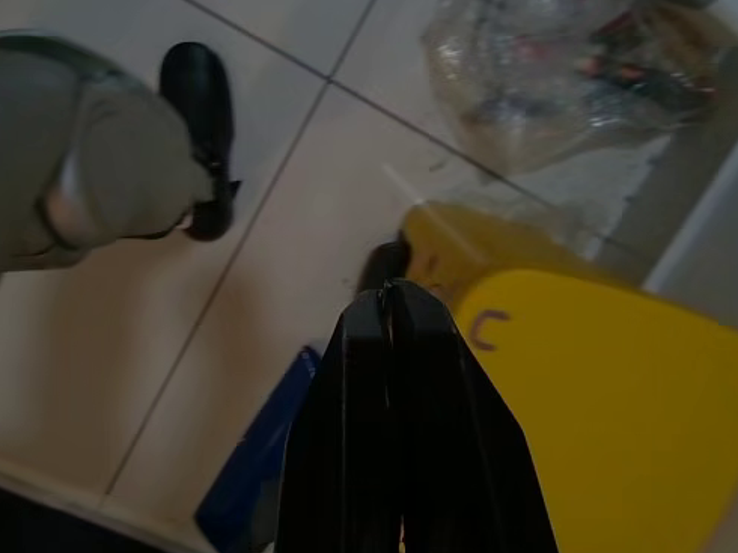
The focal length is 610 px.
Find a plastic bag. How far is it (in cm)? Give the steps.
Position in the image: (551, 65)
Edge pixels: (431, 80), (658, 17)
Apparent span = sqrt((658 - 431)^2 + (80 - 17)^2) = 236 px
True span: about 22.3 cm
Depth = focal length * true span / apparent span = 610 * 22.3 / 236 = 57.6 cm
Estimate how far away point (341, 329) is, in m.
0.088
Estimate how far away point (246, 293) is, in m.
0.671
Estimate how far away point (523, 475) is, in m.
0.066
